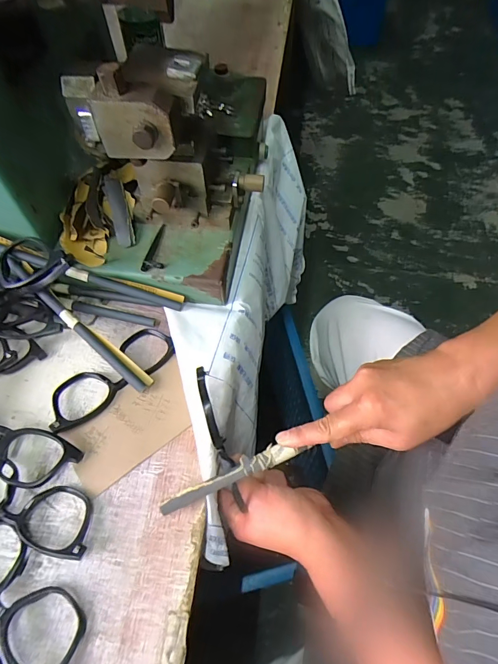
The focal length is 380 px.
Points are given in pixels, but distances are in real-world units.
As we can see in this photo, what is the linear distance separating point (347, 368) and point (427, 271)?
98.7cm

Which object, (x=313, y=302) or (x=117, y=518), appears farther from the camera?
(x=313, y=302)

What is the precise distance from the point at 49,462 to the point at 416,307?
1.254 metres

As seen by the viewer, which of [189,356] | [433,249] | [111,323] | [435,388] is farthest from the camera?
[433,249]

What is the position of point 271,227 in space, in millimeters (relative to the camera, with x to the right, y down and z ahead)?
(35, -165, 595)

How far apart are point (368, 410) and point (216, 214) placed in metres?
0.268

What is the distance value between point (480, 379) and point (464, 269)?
132.2 centimetres

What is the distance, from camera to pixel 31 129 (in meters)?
0.373

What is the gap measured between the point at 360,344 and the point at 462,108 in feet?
6.946

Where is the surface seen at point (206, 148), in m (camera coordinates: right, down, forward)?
(-0.043, -0.184, 0.377)

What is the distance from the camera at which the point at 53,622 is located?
0.899 ft

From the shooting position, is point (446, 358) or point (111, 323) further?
point (111, 323)

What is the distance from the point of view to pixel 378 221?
1550 millimetres

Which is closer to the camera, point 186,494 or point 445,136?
point 186,494

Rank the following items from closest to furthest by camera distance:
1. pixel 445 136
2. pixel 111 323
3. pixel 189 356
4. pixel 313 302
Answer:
pixel 189 356, pixel 111 323, pixel 313 302, pixel 445 136

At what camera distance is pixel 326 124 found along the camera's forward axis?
1.967 meters

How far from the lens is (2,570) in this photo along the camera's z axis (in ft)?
0.955

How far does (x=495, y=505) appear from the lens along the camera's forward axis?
0.615 ft

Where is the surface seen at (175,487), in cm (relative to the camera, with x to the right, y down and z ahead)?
(-6.3, 13.2, 32.0)

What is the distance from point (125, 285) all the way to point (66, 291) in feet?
0.245

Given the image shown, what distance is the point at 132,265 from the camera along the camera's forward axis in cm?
39.9

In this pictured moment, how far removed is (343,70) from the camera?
116.0 centimetres

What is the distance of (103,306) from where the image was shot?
416 mm
